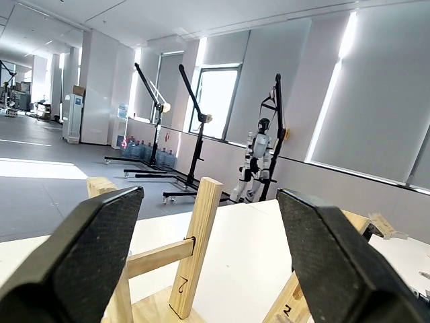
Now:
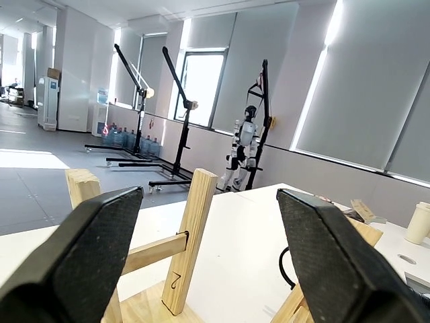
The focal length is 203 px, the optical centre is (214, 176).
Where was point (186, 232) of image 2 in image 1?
[193, 237]
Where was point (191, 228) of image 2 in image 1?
[198, 234]
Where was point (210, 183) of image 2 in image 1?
[216, 190]
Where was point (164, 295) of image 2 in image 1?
[172, 299]
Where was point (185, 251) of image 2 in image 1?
[192, 256]
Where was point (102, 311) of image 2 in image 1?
on the gripper
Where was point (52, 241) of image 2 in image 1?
on the gripper
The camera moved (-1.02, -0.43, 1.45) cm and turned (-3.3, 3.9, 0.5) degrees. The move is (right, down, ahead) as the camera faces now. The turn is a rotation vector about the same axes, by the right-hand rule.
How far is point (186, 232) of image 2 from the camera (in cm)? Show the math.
Match in image 1: (193, 237)
Lens distortion: small
Corrected for the turn = (193, 237) rotated by (3.3, -3.9, -0.5) degrees = (180, 225)
Parallax in y = 225 - 232 = -7 px, too small to triangulate
Estimated depth: about 25.1 cm
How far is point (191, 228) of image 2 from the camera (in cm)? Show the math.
Match in image 1: (198, 234)
Lens distortion: small
Corrected for the turn = (198, 234) rotated by (3.3, -3.9, -0.5) degrees = (185, 222)
Parallax in x = 185 - 191 = -6 px, too small to triangulate
Estimated depth: about 24.8 cm
